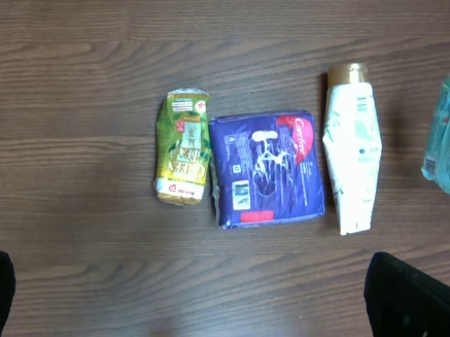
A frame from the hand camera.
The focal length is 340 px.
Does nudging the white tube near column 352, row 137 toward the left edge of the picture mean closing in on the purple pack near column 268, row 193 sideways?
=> Yes
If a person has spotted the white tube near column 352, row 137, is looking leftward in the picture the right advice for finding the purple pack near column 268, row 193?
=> Yes
